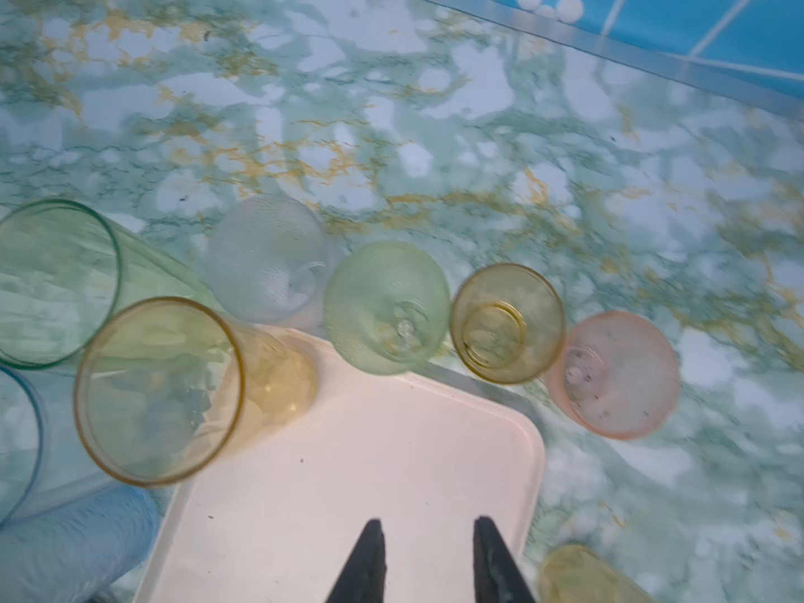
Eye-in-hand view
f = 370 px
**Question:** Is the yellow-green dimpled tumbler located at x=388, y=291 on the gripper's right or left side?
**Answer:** left

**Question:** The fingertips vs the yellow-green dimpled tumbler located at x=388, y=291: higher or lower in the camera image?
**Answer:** lower

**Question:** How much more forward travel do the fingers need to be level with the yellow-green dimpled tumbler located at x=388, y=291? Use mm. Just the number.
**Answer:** 153

